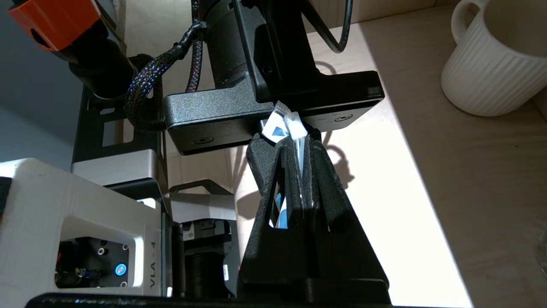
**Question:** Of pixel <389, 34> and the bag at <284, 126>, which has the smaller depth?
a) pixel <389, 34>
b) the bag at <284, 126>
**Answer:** b

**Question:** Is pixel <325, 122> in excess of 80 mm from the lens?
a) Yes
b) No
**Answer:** a

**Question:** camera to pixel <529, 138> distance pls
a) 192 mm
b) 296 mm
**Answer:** b

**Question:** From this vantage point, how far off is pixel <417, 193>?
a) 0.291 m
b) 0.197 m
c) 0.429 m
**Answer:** a

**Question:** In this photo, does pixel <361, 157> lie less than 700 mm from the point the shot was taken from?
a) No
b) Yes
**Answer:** b

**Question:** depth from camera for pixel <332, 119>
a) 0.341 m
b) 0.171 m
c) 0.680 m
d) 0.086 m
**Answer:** b

